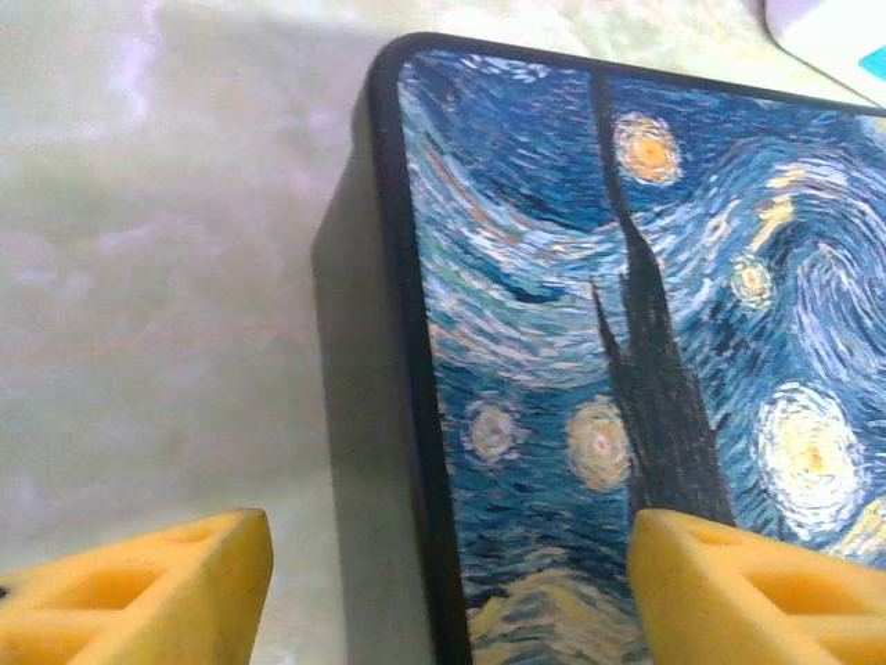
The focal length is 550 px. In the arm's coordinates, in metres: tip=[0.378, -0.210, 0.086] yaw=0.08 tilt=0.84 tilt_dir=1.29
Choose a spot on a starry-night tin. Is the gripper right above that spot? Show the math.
Starry-night tin: pixel (623, 347)
Going straight down, the gripper lands at: (449, 502)
Gap right in the picture ≈ 0.029 m
Gap up in the picture ≈ 0.028 m
Picture right, in the arm's axes = (cos(yaw), sin(yaw)) = (cos(0.08), sin(0.08)) = (0.997, 0.080)
Picture up, in the arm's axes = (-sin(yaw), cos(yaw)) = (-0.080, 0.997)
Move = gap right * picture right + gap up * picture up = 0.029 * (0.997, 0.080) + 0.028 * (-0.080, 0.997) = (0.027, 0.030) m
Goal = tip + move = (0.378, -0.210) + (0.027, 0.030) = (0.405, -0.180) m
Length of the move = sqrt(0.027^2 + 0.030^2) = 0.040 m
Lined up (within 0.02 m)? 0.040 >= 0.02, so no
